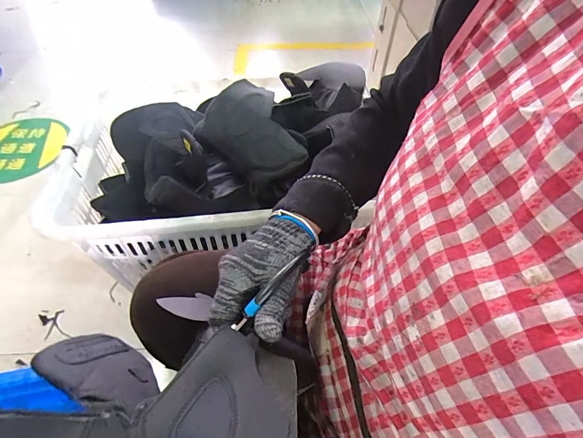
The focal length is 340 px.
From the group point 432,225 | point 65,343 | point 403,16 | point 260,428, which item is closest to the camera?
point 432,225

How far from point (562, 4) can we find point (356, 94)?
72.5 cm

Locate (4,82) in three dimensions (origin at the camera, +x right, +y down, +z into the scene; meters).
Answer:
(-1.328, -0.634, 1.567)

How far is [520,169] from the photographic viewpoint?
0.166 m

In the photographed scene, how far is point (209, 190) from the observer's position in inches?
28.50

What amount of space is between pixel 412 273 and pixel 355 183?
0.583ft

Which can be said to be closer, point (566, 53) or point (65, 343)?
point (566, 53)

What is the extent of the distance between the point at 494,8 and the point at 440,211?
14.3 cm

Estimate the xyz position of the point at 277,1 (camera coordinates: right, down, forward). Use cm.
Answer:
(-9.3, -150.6, 234.2)

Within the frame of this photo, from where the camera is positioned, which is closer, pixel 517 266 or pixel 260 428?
pixel 517 266

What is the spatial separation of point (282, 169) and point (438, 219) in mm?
471

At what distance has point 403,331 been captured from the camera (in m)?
0.209

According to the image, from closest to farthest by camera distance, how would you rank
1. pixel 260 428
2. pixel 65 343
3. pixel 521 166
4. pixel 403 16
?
pixel 521 166 < pixel 260 428 < pixel 65 343 < pixel 403 16

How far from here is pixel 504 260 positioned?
0.166 metres

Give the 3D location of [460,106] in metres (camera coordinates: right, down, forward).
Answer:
(0.107, -0.071, 0.215)

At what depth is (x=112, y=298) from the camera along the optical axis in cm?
93.3

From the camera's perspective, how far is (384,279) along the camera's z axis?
23.9 cm

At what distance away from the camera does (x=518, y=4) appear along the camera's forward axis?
8.19 inches

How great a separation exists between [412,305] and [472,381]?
2.00 inches

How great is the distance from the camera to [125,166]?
2.892ft

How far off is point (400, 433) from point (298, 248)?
170mm

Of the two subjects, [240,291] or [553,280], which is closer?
[553,280]

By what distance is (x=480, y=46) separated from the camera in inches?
8.96
